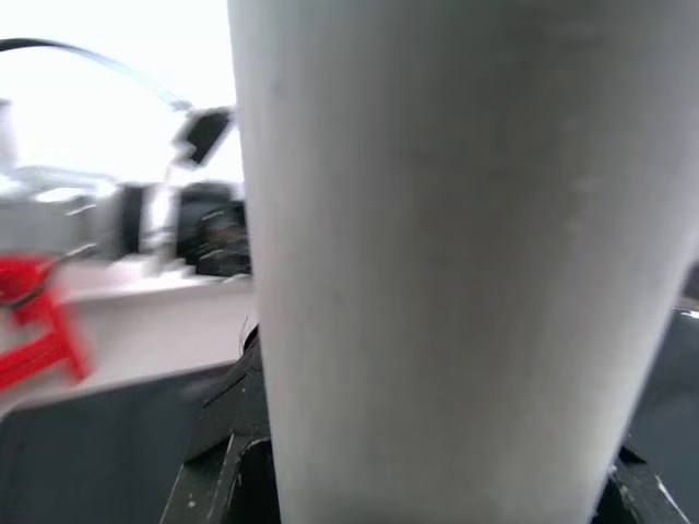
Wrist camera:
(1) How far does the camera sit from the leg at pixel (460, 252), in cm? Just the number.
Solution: 4.3
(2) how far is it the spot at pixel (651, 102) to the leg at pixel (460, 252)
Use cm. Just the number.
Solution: 2.1
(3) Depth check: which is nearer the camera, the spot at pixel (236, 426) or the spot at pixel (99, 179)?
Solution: spot at pixel (236, 426)
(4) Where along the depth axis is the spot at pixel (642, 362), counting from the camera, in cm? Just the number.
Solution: 5.2
